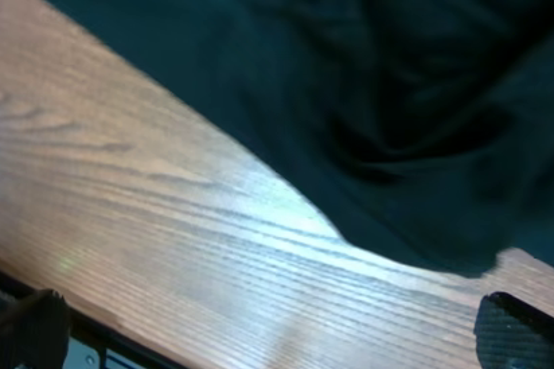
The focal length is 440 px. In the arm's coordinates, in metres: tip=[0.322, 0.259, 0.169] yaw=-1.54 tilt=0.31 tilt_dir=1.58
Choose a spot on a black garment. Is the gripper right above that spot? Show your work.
Black garment: at (444, 59)
Going straight down, the gripper lands at: (367, 97)
Error right in the image: about 0.037 m
Error up in the image: about 0.024 m
Image right, in the arm's axes = (cos(yaw), sin(yaw)) = (cos(-1.54), sin(-1.54)) = (0.031, -1.000)
Image up, in the arm's axes = (-sin(yaw), cos(yaw)) = (1.000, 0.031)
Move = error right * image right + error up * image up = 0.037 * (0.031, -1.000) + 0.024 * (1.000, 0.031) = (0.025, -0.036) m
Goal = tip + move = (0.322, 0.259) + (0.025, -0.036) = (0.347, 0.223) m
Length of the move = sqrt(0.025^2 + (-0.036)^2) = 0.044 m
Lined up (within 0.02 m)? 0.044 >= 0.02, so no
